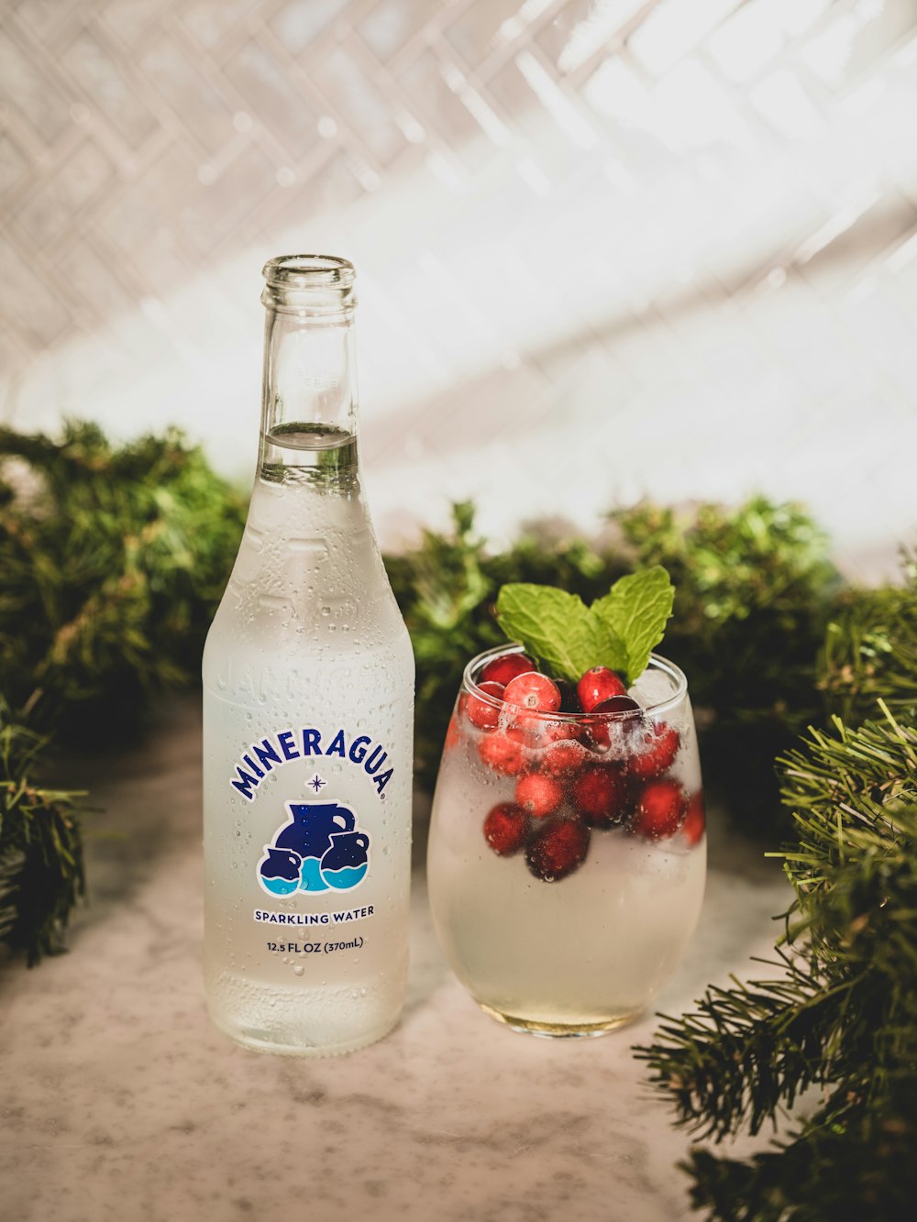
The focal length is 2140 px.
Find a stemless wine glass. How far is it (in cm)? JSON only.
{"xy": [568, 852], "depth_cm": 61.5}
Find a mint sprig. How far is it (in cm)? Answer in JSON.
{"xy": [590, 626], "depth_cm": 64.9}
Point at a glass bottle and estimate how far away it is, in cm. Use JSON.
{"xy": [307, 714], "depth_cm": 62.0}
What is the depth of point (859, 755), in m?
0.598
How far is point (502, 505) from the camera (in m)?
0.841
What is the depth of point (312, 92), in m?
0.798
